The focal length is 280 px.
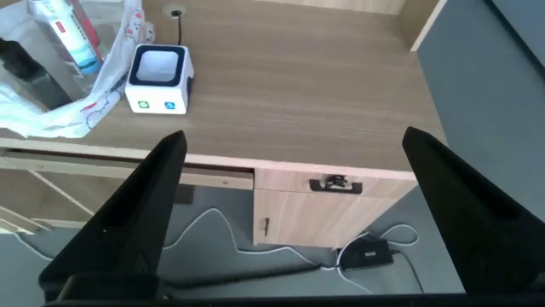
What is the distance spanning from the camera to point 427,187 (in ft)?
0.35

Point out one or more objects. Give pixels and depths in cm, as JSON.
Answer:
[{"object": "barcode scanner", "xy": [157, 78], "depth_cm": 46.8}, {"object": "shopping bag", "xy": [60, 102], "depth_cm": 44.2}]

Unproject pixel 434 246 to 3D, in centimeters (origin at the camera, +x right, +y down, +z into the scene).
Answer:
(68.6, 40.0, 116.4)

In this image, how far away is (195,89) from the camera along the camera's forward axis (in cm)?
54.5

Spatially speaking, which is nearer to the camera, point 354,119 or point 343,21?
point 354,119

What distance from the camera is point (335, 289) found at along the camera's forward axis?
1.04 meters

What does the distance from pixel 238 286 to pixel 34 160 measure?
0.74 m

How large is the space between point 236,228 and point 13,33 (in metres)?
0.85

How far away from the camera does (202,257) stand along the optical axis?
1.03 metres

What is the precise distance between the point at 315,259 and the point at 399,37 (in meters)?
0.82

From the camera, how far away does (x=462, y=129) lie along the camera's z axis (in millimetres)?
1445

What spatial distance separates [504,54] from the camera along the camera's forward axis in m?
1.73

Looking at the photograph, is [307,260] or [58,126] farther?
[307,260]

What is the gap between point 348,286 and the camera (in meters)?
1.04

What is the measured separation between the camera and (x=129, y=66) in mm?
498

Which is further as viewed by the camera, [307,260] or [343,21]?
[307,260]

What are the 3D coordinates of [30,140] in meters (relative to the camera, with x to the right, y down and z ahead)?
(-0.400, -0.020, 0.454)

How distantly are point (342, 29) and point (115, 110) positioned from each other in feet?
1.76
